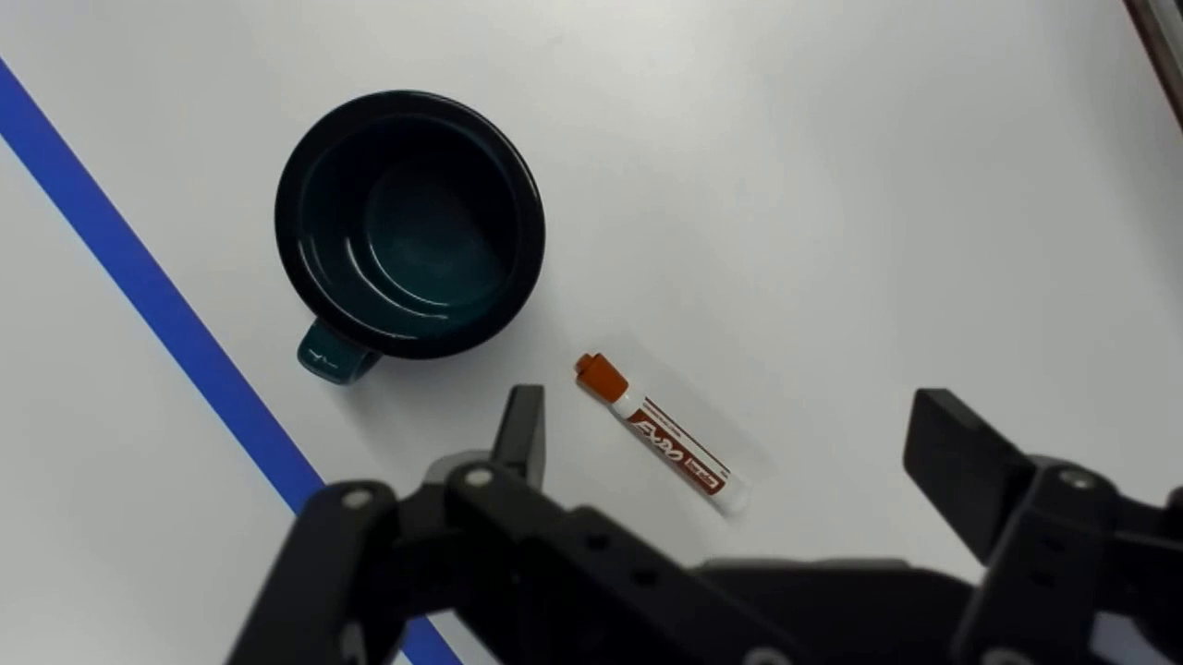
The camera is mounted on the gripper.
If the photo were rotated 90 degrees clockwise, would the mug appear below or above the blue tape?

below

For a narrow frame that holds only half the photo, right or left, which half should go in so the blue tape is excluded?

right

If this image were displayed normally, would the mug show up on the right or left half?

left

